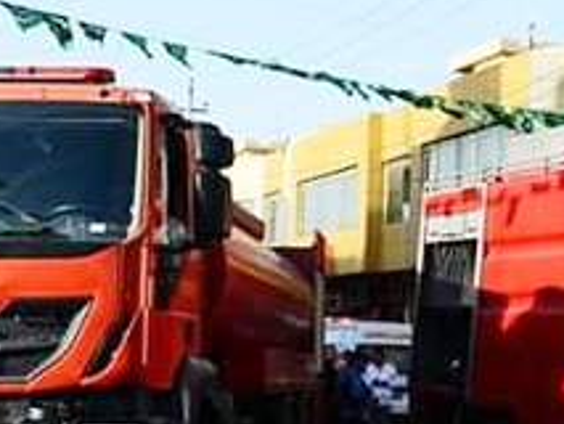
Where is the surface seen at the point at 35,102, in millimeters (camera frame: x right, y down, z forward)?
(-1342, -606, 9421)

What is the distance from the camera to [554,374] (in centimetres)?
1161

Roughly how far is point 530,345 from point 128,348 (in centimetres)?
410

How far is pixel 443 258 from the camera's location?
13.9 m

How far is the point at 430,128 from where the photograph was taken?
148ft

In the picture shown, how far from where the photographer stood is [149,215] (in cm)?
913

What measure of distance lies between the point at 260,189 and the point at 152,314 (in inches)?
2096

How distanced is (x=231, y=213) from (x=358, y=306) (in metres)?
41.4

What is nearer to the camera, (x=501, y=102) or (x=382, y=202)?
(x=501, y=102)

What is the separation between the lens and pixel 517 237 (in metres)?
12.4

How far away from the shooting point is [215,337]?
11.5 meters

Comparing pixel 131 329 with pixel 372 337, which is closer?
pixel 131 329

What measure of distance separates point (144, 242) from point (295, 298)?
265 inches

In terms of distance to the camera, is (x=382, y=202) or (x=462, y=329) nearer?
(x=462, y=329)

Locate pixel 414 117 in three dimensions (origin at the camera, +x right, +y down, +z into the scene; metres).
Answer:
(3.72, -2.65, 46.87)

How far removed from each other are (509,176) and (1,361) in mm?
5111

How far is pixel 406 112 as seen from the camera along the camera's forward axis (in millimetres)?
47745

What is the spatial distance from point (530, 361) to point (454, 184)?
7.43 ft

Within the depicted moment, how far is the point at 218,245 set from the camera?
10.5m

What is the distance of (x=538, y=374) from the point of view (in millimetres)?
11852

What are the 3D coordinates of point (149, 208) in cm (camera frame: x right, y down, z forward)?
(-70, -2, 914)

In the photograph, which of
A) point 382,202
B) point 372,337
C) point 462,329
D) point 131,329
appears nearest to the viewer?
point 131,329

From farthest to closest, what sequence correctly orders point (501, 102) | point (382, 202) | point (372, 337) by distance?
point (382, 202) > point (501, 102) > point (372, 337)
